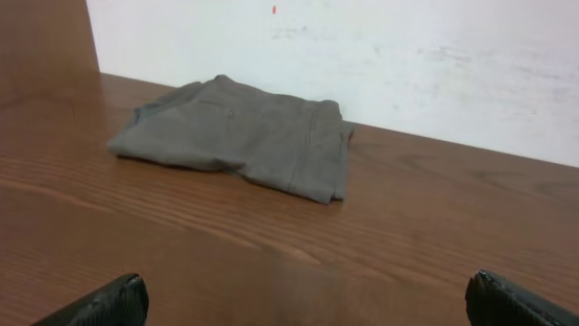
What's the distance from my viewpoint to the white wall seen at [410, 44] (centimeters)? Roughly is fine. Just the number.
51
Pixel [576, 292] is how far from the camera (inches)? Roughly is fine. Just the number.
12
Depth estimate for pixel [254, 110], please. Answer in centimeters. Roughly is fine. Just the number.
54
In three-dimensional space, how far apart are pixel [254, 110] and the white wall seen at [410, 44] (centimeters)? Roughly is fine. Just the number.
26
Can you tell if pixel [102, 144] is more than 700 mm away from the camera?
no
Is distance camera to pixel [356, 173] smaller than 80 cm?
yes
